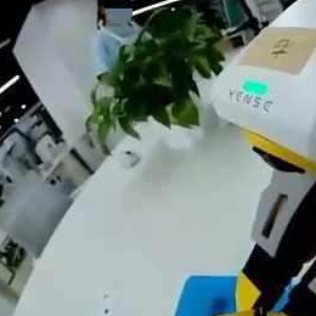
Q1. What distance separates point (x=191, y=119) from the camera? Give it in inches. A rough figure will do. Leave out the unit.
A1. 22

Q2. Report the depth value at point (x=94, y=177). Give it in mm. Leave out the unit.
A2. 1066

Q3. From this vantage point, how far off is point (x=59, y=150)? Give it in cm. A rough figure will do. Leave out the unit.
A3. 317

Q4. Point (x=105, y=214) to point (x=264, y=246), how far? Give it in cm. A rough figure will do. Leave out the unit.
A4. 61

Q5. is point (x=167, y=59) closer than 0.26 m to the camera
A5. no

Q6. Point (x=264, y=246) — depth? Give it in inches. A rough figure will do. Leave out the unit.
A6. 5

